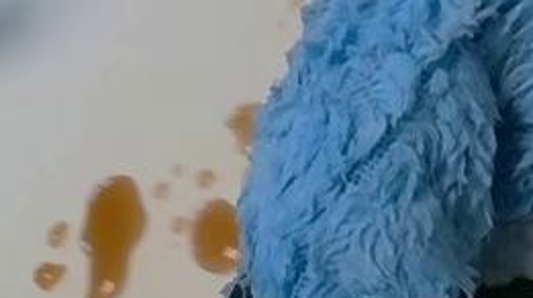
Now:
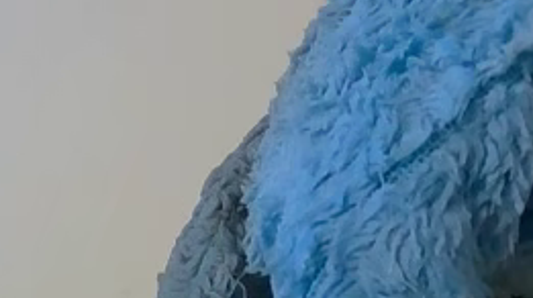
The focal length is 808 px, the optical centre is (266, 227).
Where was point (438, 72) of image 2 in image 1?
moved
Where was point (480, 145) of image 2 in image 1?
moved
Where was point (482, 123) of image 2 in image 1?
moved
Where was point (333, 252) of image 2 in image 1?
moved
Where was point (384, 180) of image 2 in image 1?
moved
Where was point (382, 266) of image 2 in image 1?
moved
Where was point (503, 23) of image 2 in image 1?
moved
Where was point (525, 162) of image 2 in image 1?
moved
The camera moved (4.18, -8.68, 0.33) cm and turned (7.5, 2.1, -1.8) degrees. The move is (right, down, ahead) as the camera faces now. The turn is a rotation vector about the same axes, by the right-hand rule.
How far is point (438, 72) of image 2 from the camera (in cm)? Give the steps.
Match in image 1: it moved, so can't triangulate
Estimated depth ≈ 9.1 cm
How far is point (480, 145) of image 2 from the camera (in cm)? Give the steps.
Match in image 1: it moved, so can't triangulate
Estimated depth ≈ 8.7 cm
